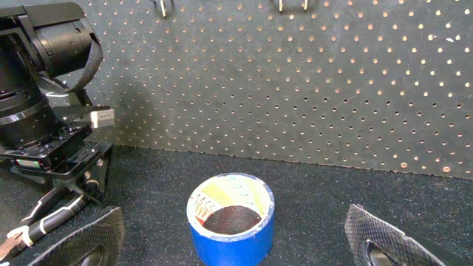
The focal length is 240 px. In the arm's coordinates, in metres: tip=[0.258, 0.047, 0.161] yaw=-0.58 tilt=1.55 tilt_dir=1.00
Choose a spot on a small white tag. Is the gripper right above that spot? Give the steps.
Small white tag: at (102, 117)
Spot straight below the gripper: below the image
Offset right in the image ≈ -0.191 m
Offset up in the image ≈ 0.226 m
Image right, in the arm's axes = (cos(yaw), sin(yaw)) = (cos(-0.58), sin(-0.58)) = (0.836, -0.548)
Image up, in the arm's axes = (-sin(yaw), cos(yaw)) = (0.548, 0.836)
Move = offset right * image right + offset up * image up = -0.191 * (0.836, -0.548) + 0.226 * (0.548, 0.836) = (-0.036, 0.294) m
Target = tip + move = (0.258, 0.047) + (-0.036, 0.294) = (0.222, 0.341) m
Length of the move = sqrt((-0.036)^2 + 0.294^2) = 0.296 m
Lined up (within 0.02 m)? 0.296 >= 0.02, so no
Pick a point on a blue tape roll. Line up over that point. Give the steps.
Blue tape roll: at (230, 244)
Spot straight below the gripper: below the image
Offset right in the image ≈ -0.010 m
Offset up in the image ≈ 0.064 m
Image right, in the arm's axes = (cos(yaw), sin(yaw)) = (cos(-0.58), sin(-0.58)) = (0.836, -0.548)
Image up, in the arm's axes = (-sin(yaw), cos(yaw)) = (0.548, 0.836)
Move = offset right * image right + offset up * image up = -0.010 * (0.836, -0.548) + 0.064 * (0.548, 0.836) = (0.027, 0.059) m
Target = tip + move = (0.258, 0.047) + (0.027, 0.059) = (0.285, 0.106) m
Length of the move = sqrt(0.027^2 + 0.059^2) = 0.065 m
Lined up to begin with (within 0.02 m)? 0.065 >= 0.02, so no
